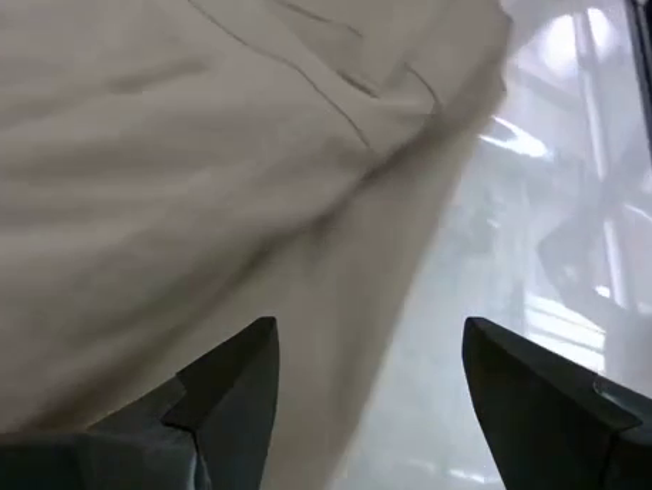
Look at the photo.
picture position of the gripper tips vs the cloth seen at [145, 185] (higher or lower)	lower
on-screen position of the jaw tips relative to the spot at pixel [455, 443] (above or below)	above
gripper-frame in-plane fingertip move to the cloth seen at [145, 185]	left 7.1 cm and up 2.7 cm
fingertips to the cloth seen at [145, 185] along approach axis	5.6 cm
